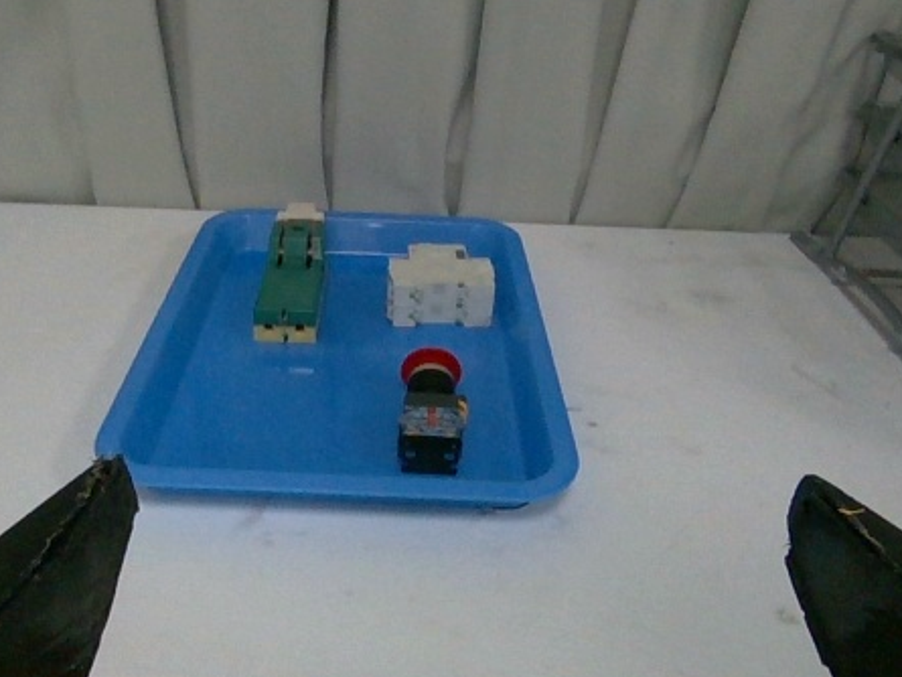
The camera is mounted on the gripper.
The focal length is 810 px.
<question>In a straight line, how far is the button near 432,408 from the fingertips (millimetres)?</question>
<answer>363</answer>
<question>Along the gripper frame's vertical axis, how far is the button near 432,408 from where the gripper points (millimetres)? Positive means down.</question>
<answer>216</answer>
